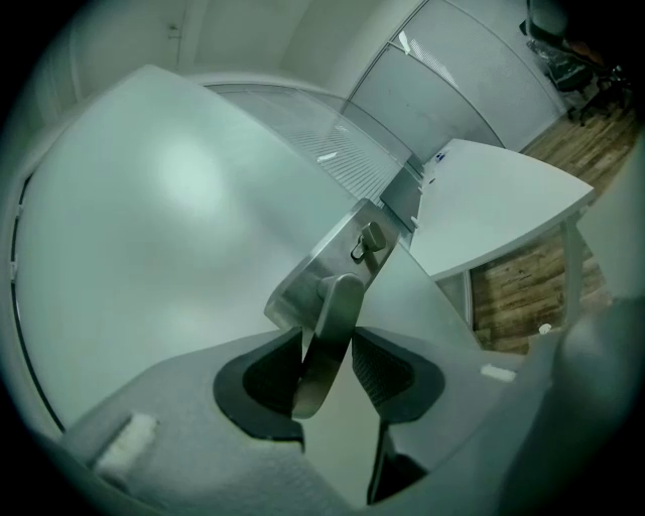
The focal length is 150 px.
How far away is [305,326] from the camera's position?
0.11 metres

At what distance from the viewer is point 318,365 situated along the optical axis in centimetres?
8.2

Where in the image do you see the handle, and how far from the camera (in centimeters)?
[341,302], 9.2 centimeters

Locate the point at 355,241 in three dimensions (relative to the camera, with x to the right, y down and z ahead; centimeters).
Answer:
(2.8, -1.3, 13.8)

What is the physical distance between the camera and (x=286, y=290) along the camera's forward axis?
0.382 ft

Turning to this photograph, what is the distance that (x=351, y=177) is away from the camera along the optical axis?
61.7cm

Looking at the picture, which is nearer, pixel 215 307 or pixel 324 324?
pixel 324 324

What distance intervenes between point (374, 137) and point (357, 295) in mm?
1501

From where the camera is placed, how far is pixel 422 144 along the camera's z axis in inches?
59.10

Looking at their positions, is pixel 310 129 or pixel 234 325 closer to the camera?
pixel 234 325

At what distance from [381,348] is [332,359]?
3.5cm

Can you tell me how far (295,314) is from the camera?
11.4 centimetres

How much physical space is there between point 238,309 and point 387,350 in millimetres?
265

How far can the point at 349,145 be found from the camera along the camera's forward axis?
78.1cm

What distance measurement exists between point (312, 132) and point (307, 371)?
905 millimetres

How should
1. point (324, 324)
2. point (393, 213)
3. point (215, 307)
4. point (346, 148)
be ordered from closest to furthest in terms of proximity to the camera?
point (324, 324) → point (215, 307) → point (393, 213) → point (346, 148)

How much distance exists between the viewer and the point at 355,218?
5.57 inches

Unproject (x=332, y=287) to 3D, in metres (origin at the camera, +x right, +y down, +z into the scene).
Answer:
(0.005, 0.020, 0.094)
